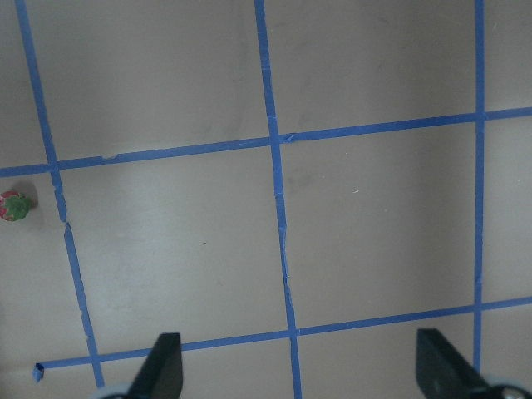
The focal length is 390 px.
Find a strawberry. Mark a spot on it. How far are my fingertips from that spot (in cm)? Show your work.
Where the fingertips would meet: pixel (296, 339), depth ≈ 16.0 cm
Strawberry: pixel (15, 205), depth ≈ 40.3 cm
Ahead = object depth − fingertip depth = 40.3 − 16.0 = 24.3 cm
Right of the fingertips ≈ -27.6 cm
Down from the fingertips ≈ -5.3 cm
Distance = √(ahead² + right² + down²) = √(24.3² + (-27.6)² + (-5.3)²) = 37.2 cm
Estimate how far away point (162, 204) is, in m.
0.438
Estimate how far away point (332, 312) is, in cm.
47.9
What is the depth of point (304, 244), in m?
0.459
